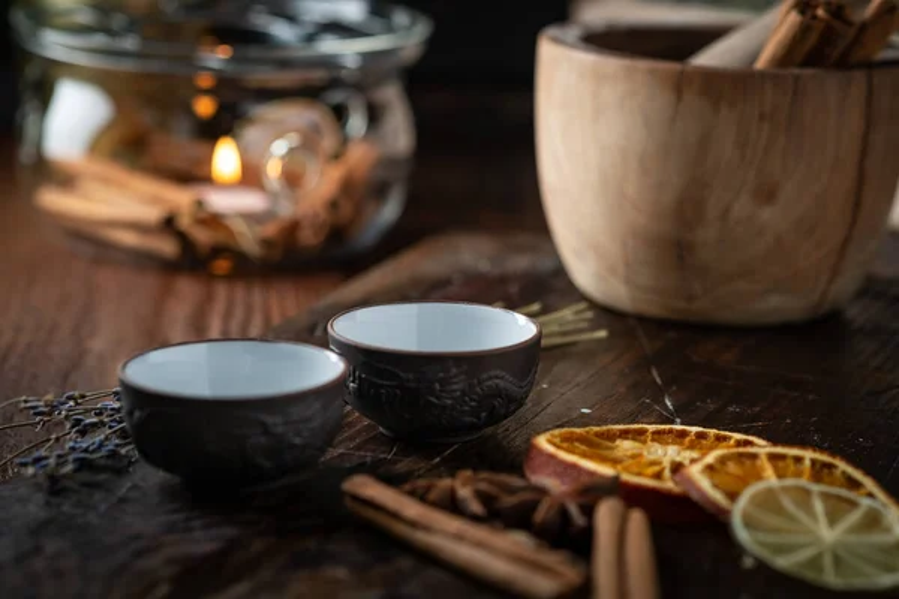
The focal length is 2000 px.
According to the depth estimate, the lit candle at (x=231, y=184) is 89.5 centimetres from the camera.
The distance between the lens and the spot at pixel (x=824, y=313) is 77.0 centimetres.
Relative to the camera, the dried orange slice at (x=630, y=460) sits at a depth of 60.4 centimetres.
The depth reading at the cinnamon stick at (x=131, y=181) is 88.6 centimetres.
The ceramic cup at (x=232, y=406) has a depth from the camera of 56.3 centimetres.
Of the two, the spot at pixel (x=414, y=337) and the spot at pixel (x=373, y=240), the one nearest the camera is the spot at pixel (x=414, y=337).
